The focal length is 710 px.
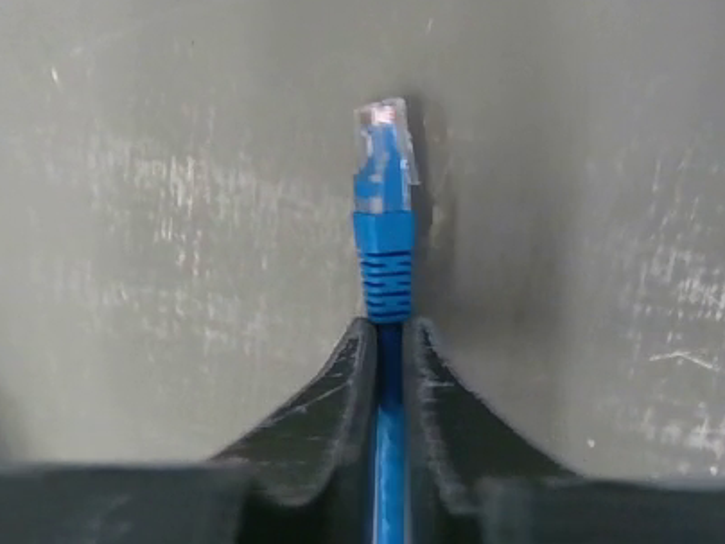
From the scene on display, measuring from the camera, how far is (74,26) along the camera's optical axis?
0.160 m

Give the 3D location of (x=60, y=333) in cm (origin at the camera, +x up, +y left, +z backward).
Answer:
(-1.5, 7.4, -17.7)

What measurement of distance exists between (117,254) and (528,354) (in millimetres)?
97

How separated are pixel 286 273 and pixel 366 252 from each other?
0.026m

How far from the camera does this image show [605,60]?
130 millimetres

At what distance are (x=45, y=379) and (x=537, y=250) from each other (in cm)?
12.5

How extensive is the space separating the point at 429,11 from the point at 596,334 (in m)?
0.074

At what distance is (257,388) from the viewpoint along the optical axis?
165mm

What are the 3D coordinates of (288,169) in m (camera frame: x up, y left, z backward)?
(0.022, 0.016, -0.153)

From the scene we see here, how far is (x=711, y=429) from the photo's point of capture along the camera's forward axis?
13.9 cm

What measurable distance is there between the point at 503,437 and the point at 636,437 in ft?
0.235

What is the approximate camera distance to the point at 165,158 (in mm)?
160

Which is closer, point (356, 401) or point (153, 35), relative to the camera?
point (356, 401)

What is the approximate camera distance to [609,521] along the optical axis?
0.032 m

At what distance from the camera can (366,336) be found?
0.129 m

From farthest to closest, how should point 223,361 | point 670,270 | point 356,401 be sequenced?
point 223,361 → point 670,270 → point 356,401

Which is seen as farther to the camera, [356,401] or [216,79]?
[216,79]

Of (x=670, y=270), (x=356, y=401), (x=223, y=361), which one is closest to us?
(x=356, y=401)

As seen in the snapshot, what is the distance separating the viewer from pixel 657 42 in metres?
0.127

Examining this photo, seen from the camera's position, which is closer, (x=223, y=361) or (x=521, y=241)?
(x=521, y=241)

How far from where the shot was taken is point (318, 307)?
157 mm

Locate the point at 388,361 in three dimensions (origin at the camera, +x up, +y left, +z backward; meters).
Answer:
(-0.015, -0.004, -0.116)

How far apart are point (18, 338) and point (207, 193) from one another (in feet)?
0.214
